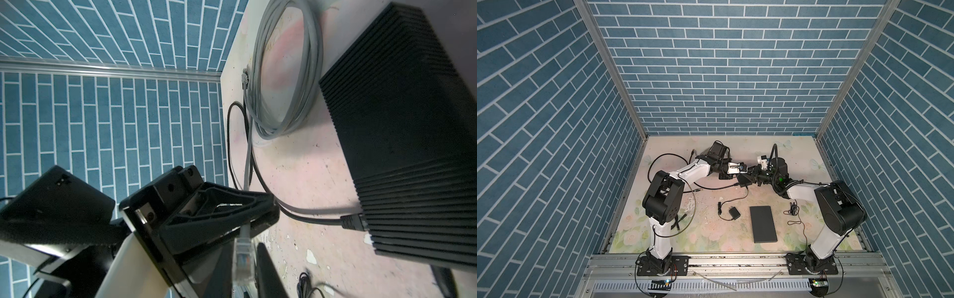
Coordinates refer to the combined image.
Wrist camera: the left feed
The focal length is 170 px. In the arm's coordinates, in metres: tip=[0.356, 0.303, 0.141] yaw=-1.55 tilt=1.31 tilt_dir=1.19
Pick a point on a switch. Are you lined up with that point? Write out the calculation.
Switch: at (400, 142)
Going straight down, the gripper lands at: (369, 225)
Gap right in the image ≈ 0.017 m
Gap up in the image ≈ 0.058 m
Image right, in the arm's axes = (cos(yaw), sin(yaw)) = (cos(-1.55), sin(-1.55)) = (0.021, -1.000)
Image up, in the arm's axes = (-sin(yaw), cos(yaw)) = (1.000, 0.021)
Move = gap right × image right + gap up × image up = 0.017 × (0.021, -1.000) + 0.058 × (1.000, 0.021) = (0.058, -0.016) m
Target = tip + move = (0.356, 0.303) + (0.058, -0.016) = (0.414, 0.287) m
Distance to move = √(0.058² + (-0.016)²) = 0.060 m
Lined up (within 0.02 m)? 0.060 ≥ 0.02, so no
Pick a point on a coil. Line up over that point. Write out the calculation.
Coil: at (283, 76)
Going straight down, the gripper lands at: (369, 225)
Gap right in the image ≈ -0.150 m
Gap up in the image ≈ 0.149 m
Image right, in the arm's axes = (cos(yaw), sin(yaw)) = (cos(-1.55), sin(-1.55)) = (0.021, -1.000)
Image up, in the arm's axes = (-sin(yaw), cos(yaw)) = (1.000, 0.021)
Move = gap right × image right + gap up × image up = -0.150 × (0.021, -1.000) + 0.149 × (1.000, 0.021) = (0.146, 0.153) m
Target = tip + move = (0.356, 0.303) + (0.146, 0.153) = (0.502, 0.456) m
Distance to move = √(0.146² + 0.153²) = 0.211 m
Lined up before moving (within 0.02 m)? 0.211 ≥ 0.02, so no
